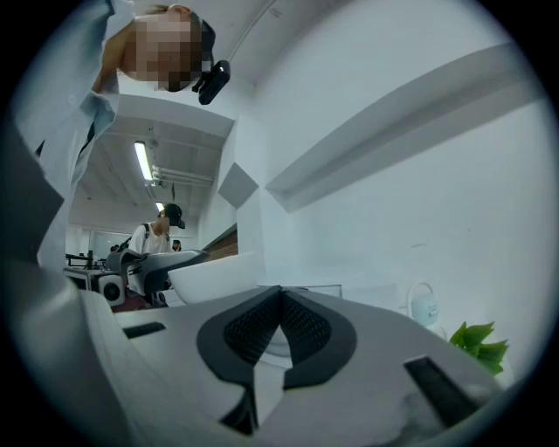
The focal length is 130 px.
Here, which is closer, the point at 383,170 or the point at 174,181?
the point at 383,170

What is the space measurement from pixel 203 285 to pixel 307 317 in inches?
3.01

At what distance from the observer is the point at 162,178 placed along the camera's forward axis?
214.1cm

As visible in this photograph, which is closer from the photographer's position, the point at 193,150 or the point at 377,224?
the point at 377,224

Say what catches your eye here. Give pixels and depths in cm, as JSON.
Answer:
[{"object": "bowl", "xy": [214, 273], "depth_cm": 9.0}]

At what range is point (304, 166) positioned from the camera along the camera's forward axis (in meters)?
0.594

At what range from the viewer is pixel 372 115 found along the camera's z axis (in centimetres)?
32.0

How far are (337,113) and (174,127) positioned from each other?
249.1cm

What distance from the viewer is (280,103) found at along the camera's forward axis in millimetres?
687

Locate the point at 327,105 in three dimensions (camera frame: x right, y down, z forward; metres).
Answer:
(0.189, -0.472, 0.414)

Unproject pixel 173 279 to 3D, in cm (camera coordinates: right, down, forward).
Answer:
(-8.8, 4.8, 8.5)

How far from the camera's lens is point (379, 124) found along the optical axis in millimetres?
352

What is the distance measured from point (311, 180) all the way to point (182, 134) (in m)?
2.408

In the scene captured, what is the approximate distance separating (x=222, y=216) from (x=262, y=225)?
3.833ft

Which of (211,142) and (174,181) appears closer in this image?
(211,142)

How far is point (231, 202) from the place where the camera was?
3.233 feet

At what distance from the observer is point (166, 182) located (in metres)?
2.395

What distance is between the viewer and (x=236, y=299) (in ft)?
0.257
